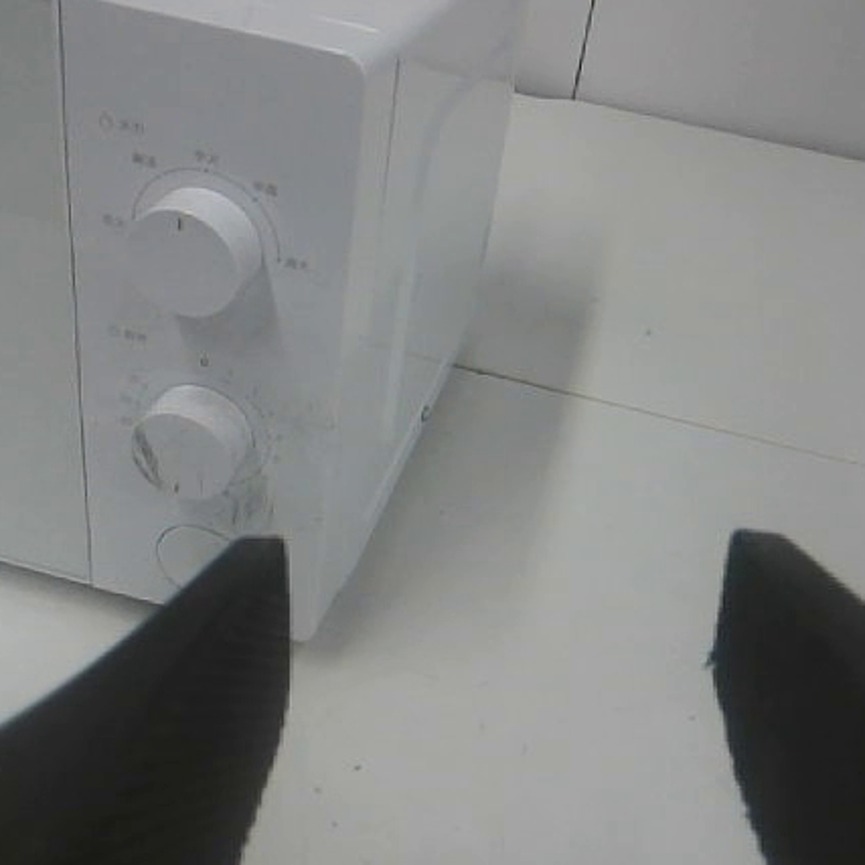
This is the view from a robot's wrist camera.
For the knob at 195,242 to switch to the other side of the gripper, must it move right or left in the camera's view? right
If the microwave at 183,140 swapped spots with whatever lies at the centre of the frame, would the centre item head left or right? left
